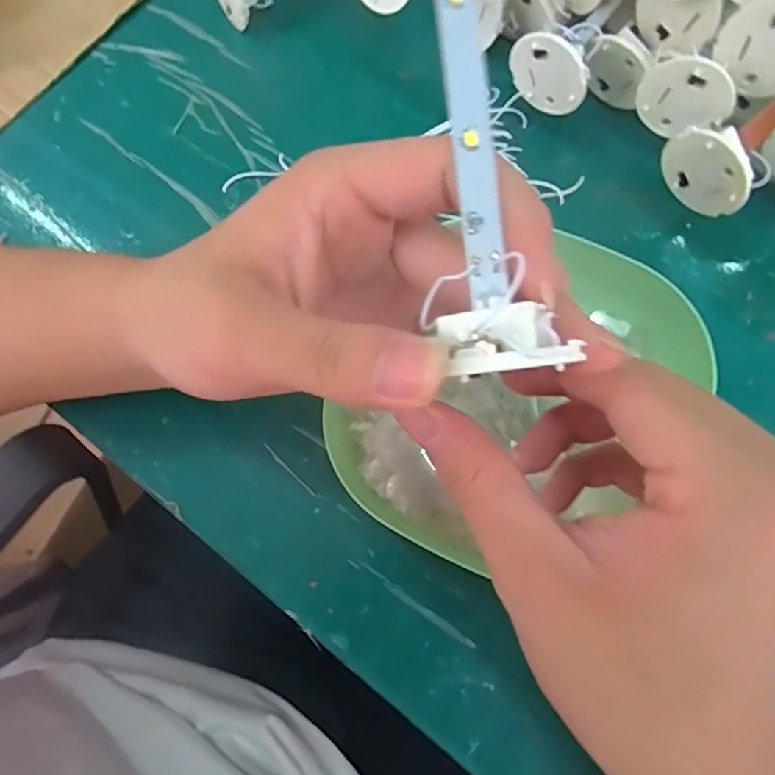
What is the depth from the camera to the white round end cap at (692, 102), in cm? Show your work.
Edges: (635, 98), (736, 98)
Real span across the line of sight ≈ 4.4 cm
Span in pixels = 736 − 635 = 101 px
Focal length ≈ 540 px
Distance = focal length × real span ÷ span in pixels = 540 × 4.4 ÷ 101 = 23.5 cm
